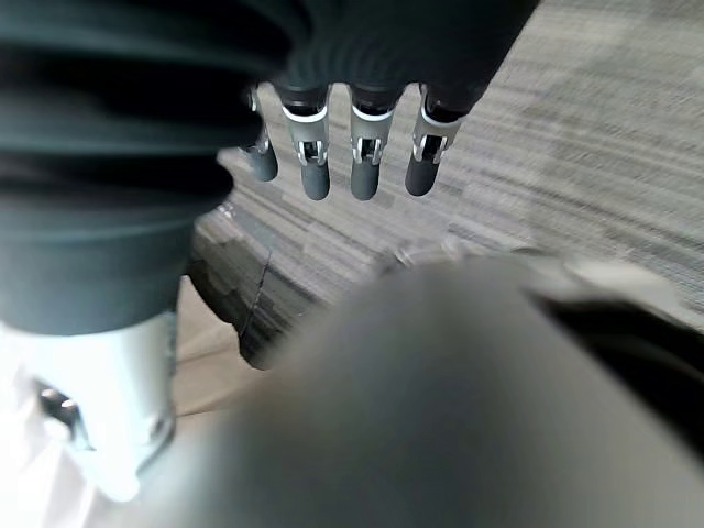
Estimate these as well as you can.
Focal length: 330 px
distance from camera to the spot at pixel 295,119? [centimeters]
12.3
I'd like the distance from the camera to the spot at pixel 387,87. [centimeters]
7.2
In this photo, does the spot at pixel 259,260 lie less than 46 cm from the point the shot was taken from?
no
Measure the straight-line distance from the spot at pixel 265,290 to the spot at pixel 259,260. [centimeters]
9.0
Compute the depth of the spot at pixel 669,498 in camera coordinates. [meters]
0.083
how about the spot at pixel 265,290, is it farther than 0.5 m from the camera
yes
